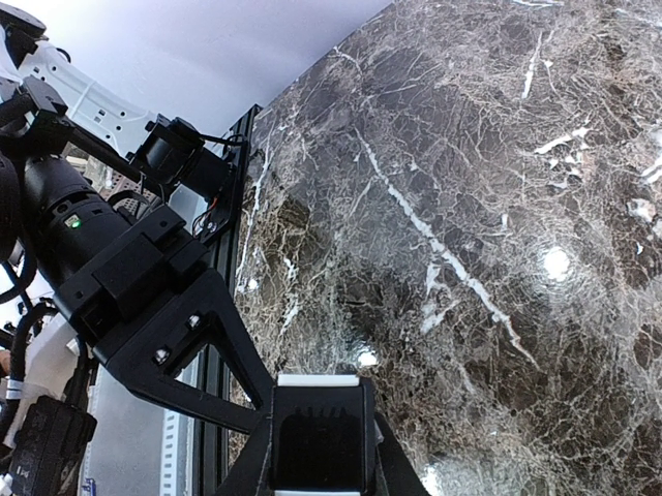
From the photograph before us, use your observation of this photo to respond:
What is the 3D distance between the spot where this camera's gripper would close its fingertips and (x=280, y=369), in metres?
0.175

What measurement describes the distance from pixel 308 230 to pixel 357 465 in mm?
262

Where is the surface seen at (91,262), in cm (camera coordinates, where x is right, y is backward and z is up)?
(-8.8, -11.7, -0.5)

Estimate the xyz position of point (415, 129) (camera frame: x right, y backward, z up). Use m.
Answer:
(0.079, -0.281, 0.101)

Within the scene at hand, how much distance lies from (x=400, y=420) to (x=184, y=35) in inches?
25.06

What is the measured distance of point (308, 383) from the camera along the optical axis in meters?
0.077

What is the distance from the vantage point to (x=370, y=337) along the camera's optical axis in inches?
8.63

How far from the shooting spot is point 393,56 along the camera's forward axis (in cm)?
36.6

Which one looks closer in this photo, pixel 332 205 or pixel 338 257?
pixel 338 257

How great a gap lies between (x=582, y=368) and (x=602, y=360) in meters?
0.010

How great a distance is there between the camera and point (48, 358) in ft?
0.391

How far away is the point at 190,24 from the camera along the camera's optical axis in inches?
19.40

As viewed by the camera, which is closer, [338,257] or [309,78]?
[338,257]

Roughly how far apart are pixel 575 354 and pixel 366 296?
139 millimetres

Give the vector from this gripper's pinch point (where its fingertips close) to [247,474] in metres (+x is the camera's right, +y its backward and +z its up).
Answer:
(-0.016, 0.030, 0.004)

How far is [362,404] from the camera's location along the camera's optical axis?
7.3 cm

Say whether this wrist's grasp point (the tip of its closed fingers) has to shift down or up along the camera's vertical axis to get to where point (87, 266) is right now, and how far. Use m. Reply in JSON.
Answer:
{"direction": "up", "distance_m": 0.045}

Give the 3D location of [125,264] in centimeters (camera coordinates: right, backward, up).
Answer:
(-7.5, -12.2, -0.6)

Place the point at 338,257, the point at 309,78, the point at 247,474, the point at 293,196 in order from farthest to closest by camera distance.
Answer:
1. the point at 309,78
2. the point at 293,196
3. the point at 338,257
4. the point at 247,474

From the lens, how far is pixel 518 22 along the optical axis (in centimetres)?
24.6

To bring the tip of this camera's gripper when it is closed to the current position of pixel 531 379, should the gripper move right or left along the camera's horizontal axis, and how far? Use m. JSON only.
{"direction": "right", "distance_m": 0.099}

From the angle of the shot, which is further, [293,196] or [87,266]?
[293,196]

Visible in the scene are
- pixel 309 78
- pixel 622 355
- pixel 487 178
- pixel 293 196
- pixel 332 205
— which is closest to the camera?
pixel 622 355

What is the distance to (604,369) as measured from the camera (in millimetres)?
117

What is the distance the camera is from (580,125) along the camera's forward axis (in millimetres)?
172

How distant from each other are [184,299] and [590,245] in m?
0.199
